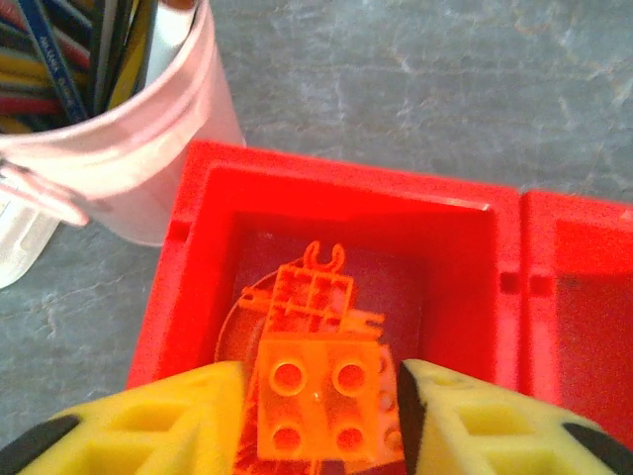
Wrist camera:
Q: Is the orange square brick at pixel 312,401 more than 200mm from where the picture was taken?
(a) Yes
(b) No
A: (b)
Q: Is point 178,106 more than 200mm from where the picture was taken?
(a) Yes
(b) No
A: (b)
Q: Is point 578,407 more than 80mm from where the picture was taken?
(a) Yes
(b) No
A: (a)
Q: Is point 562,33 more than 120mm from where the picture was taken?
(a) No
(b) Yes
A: (b)
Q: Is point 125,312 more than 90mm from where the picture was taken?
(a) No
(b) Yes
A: (b)
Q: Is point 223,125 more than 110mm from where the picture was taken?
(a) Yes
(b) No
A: (a)
